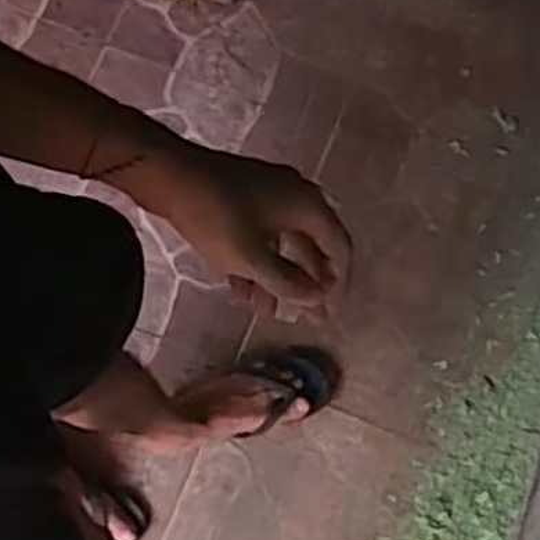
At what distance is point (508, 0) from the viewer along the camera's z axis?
4.730 feet

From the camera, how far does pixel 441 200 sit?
140.0 cm

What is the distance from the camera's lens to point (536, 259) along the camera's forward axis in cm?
135.1

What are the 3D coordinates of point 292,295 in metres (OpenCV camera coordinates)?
(0.013, 0.014, 0.511)

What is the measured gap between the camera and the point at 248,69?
1433 millimetres

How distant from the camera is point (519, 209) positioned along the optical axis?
4.463 ft

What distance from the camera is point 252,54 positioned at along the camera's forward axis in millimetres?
1442

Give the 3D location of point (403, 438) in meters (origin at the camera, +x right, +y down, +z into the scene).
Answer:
(0.199, 0.248, 1.336)

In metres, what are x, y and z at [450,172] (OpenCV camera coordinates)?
(0.287, -0.155, 1.399)

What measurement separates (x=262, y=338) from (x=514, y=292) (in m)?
0.391

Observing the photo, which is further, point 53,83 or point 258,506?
point 258,506

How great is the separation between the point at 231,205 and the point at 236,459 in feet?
3.091

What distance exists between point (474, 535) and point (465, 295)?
350 millimetres

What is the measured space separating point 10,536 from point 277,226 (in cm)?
27.3

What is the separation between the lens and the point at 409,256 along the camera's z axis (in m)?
1.400

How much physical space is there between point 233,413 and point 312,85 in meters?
0.530

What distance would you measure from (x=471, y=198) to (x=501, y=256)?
104 mm

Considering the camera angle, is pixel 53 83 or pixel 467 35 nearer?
pixel 53 83

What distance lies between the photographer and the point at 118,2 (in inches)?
58.73

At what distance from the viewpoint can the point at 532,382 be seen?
1320mm
